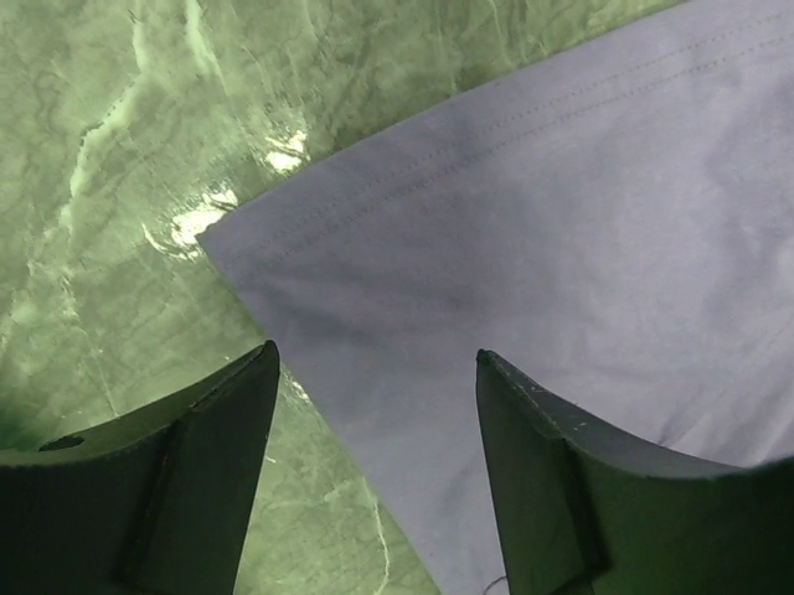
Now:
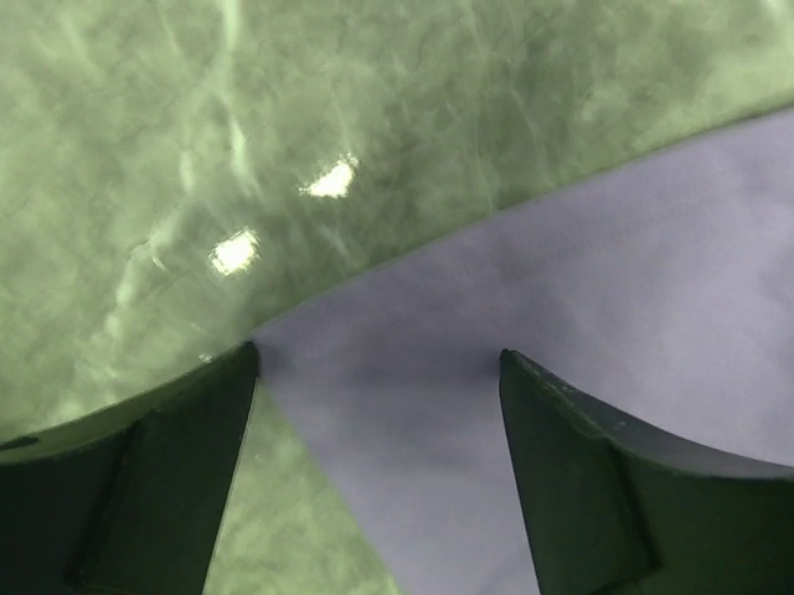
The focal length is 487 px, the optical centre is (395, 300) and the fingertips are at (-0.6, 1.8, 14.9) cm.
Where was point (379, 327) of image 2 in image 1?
[345, 217]
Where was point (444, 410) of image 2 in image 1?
[413, 305]
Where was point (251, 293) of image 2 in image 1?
[213, 180]
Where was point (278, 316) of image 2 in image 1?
[241, 207]
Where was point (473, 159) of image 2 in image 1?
[435, 35]
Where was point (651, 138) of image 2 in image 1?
[607, 17]
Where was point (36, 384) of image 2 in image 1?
out of view
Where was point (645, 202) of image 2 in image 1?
[599, 84]
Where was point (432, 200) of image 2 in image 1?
[395, 78]
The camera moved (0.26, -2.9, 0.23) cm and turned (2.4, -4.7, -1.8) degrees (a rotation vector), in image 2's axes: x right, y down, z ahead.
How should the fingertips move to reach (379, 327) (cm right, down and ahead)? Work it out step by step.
Same point in image 1: (345, 217)
Lens distortion: small
Without the rotation = (345, 217) rotated by (-2.4, 4.7, 1.8) degrees = (388, 237)
Shift in y = 237 - 327 = -90 px
Pixels from centre = 237 - 300 = -63 px
Depth = (focal length * move down - pixels from centre * move ahead) / shift = (487 * (-2.9) - (-63) * 0.23) / (-90) = (-1412.3 - (-14.49)) / (-90) = -1397.81 / (-90) = 15.5 cm
Right of the camera = (x - centre x) * depth / focal length = (379 - 395) * 15.5 / 487 = -0.5 cm
Down from the camera = (y - centre y) * depth / focal length = (327 - 300) * 15.5 / 487 = 0.9 cm
From the fingertips = (right, down, depth) - fingertips = (-0.5, 0.9, 15.5) - (-0.6, 1.8, 14.9) = (0.1, -0.9, 0.6) cm
If I closed now, would that point be between the fingertips? maybe
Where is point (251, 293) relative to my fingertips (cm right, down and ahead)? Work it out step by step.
Same point in image 1: (213, 180)
Lens distortion: small
Without the rotation = (213, 180) rotated by (-2.4, 4.7, 1.8) degrees = (262, 199)
Shift in y = 199 - 293 = -94 px
Pixels from centre = 199 - 300 = -101 px
Depth = (focal length * move down - pixels from centre * move ahead) / shift = (487 * (-2.9) - (-101) * 0.23) / (-94) = (-1412.3 - (-23.23)) / (-94) = -1389.07 / (-94) = 14.8 cm
Right of the camera = (x - centre x) * depth / focal length = (251 - 395) * 14.8 / 487 = -4.4 cm
Down from the camera = (y - centre y) * depth / focal length = (293 - 300) * 14.8 / 487 = -0.2 cm
From the fingertips = (right, down, depth) - fingertips = (-4.4, -0.2, 14.8) - (-0.6, 1.8, 14.9) = (-3.8, -2.0, -0.1) cm
If I closed now, would that point be between the fingertips? maybe
